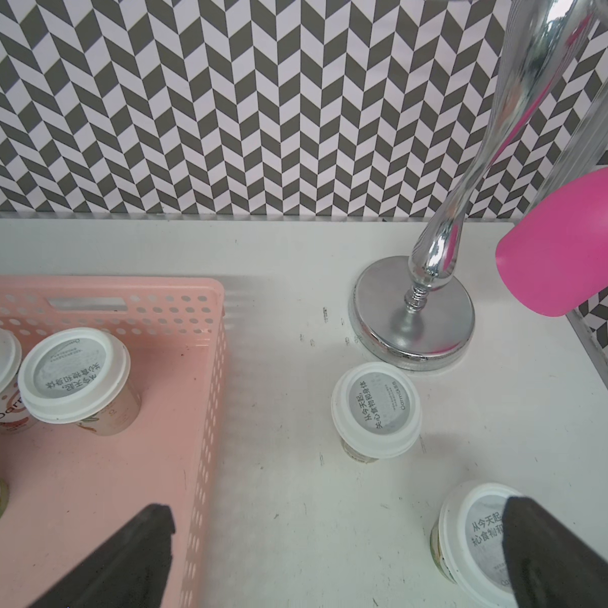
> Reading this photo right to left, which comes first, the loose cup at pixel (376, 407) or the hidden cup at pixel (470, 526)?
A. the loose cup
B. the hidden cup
B. the hidden cup
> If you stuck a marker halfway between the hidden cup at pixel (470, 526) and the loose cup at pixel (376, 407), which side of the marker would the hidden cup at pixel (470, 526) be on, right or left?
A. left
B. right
B. right
